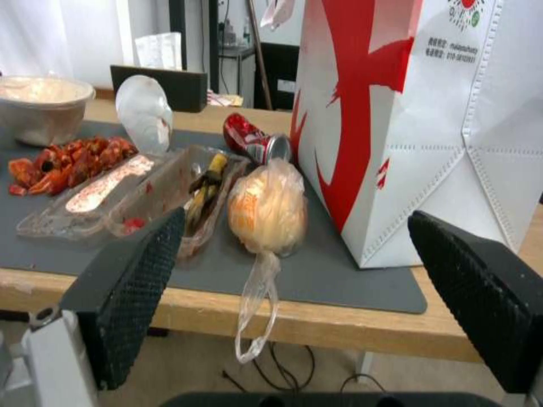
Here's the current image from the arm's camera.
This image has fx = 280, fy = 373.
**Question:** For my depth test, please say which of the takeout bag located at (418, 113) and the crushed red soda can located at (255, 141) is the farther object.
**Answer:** crushed red soda can

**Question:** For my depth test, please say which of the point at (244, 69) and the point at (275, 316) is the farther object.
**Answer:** point at (244, 69)

